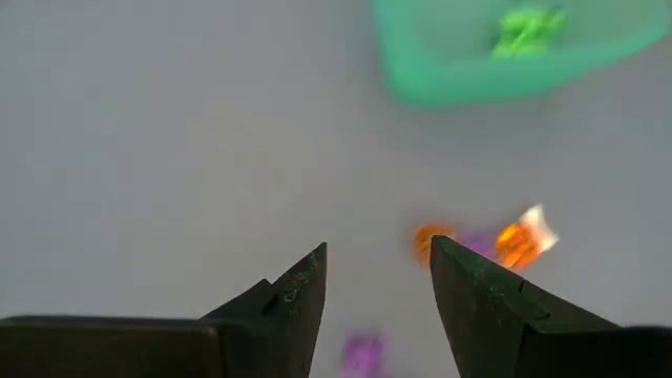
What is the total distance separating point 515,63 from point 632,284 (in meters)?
0.160

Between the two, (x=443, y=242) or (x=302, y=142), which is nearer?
(x=443, y=242)

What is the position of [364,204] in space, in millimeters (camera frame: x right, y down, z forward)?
(15, 7, 199)

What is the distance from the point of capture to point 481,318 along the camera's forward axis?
0.072m

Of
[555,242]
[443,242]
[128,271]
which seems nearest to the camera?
[443,242]

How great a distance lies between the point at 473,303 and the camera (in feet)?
0.247

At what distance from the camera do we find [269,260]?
190 mm

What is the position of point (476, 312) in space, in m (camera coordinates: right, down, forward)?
(0.030, 0.026, 0.074)

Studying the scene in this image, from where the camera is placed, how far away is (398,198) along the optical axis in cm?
20.1

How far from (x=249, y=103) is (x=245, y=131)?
0.018 m

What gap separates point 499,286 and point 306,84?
0.552 ft

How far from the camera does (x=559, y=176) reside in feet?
0.692

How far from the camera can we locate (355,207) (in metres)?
0.198

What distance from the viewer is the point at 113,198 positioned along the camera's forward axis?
187 millimetres

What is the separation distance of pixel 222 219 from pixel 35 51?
0.478 ft

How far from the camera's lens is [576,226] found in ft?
0.681

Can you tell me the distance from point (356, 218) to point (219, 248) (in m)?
0.078

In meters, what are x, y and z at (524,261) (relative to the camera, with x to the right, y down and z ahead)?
(0.109, 0.041, 0.199)

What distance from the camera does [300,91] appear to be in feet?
0.671

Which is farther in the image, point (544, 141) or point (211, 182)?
point (544, 141)

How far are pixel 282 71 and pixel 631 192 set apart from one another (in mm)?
232

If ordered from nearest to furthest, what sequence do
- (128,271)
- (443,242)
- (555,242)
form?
(443,242) → (128,271) → (555,242)

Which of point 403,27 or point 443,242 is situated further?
point 403,27
